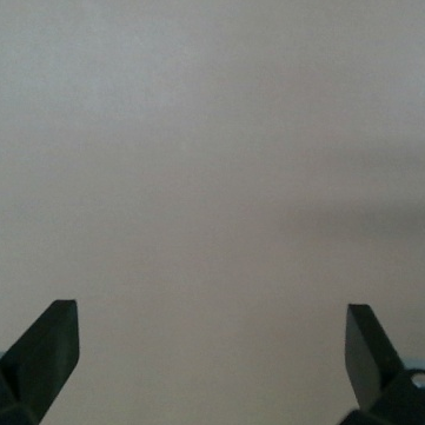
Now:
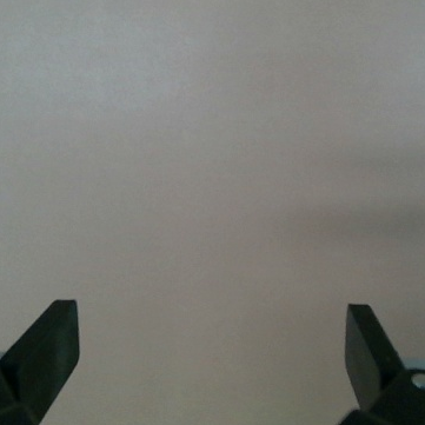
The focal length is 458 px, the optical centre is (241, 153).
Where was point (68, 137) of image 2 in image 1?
[65, 146]
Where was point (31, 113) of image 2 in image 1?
[27, 122]
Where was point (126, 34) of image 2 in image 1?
[125, 43]
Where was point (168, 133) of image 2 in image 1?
[166, 144]
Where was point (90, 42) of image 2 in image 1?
[88, 51]
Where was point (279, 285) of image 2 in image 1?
[276, 300]
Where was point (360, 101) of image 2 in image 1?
[361, 115]
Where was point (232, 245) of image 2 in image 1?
[229, 258]
